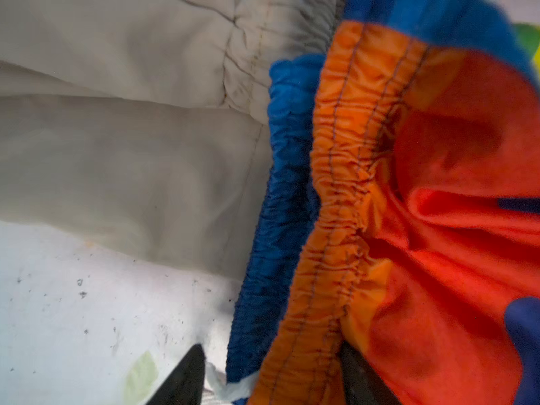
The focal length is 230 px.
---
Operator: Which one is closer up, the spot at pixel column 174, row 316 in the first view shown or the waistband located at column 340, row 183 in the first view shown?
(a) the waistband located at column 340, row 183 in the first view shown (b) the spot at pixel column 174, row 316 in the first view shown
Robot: (a)
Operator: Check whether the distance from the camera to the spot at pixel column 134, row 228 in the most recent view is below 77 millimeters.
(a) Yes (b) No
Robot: (b)
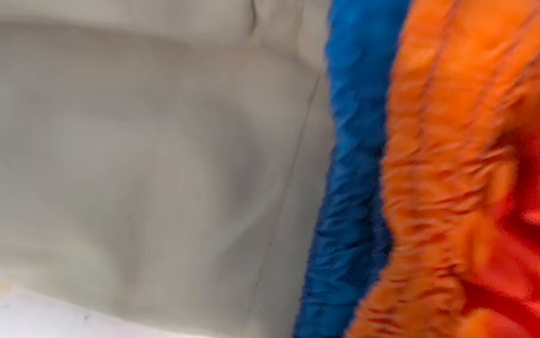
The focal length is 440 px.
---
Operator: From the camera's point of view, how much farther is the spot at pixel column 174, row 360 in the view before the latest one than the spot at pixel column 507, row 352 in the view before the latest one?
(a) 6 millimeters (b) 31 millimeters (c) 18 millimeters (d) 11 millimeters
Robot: (b)
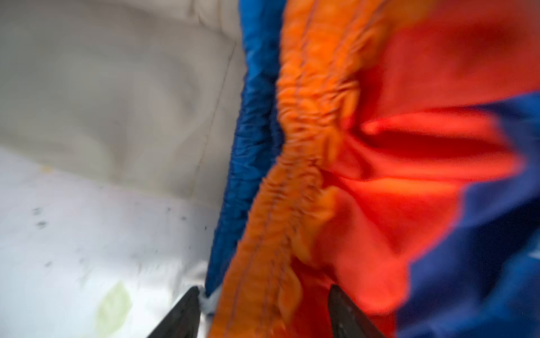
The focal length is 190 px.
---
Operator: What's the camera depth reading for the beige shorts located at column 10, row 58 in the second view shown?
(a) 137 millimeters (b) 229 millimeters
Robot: (a)
